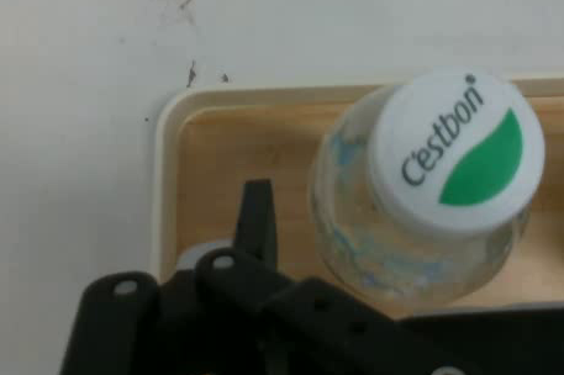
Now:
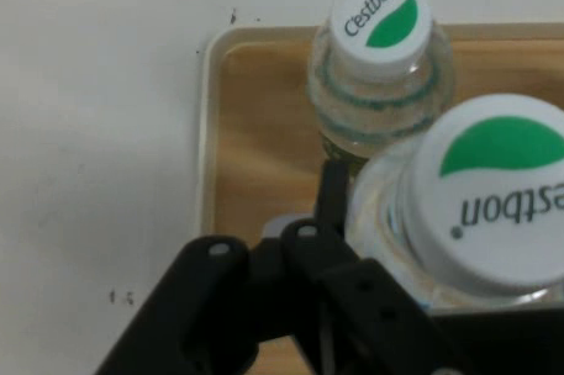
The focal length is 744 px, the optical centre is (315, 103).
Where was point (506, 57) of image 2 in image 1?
[543, 118]
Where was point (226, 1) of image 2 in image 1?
[182, 52]
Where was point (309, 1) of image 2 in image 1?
[289, 50]
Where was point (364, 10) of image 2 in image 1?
[433, 140]
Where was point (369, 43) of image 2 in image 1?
[445, 199]
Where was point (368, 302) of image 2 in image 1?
on the gripper
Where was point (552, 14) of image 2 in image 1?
out of view
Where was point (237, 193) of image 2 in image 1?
hidden
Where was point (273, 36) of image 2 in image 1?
[245, 98]
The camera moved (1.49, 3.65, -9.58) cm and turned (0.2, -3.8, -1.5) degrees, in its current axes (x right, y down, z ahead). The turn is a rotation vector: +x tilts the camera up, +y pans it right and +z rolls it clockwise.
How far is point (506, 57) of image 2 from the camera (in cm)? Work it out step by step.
Same point in image 1: (543, 118)
Lens distortion: small
Without the rotation = (543, 118) rotated by (-0.2, 3.8, 1.5) degrees = (598, 128)
Disparity in x = 598 − 506 = 92 px
Pixels from centre = 598 − 315 = 283 px
Depth = (focal length × move right − pixels from centre × move ahead) ÷ disparity = (744 × 1.49 − 283 × (-9.58)) ÷ 92 = (1108.56 − (-2711.14)) ÷ 92 = 3819.7 ÷ 92 = 41.5 cm
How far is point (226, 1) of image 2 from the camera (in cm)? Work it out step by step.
Same point in image 1: (182, 52)
Lens distortion: small
Without the rotation = (182, 52) rotated by (-0.2, 3.8, 1.5) degrees = (234, 52)
Disparity in y = 52 − 1 = 51 px
Pixels from centre = 52 − 103 = -51 px
Depth = (focal length × move down − pixels from centre × move ahead) ÷ disparity = (744 × 3.65 − (-51) × (-9.58)) ÷ 51 = (2715.6 − 488.58) ÷ 51 = 2227.02 ÷ 51 = 43.7 cm
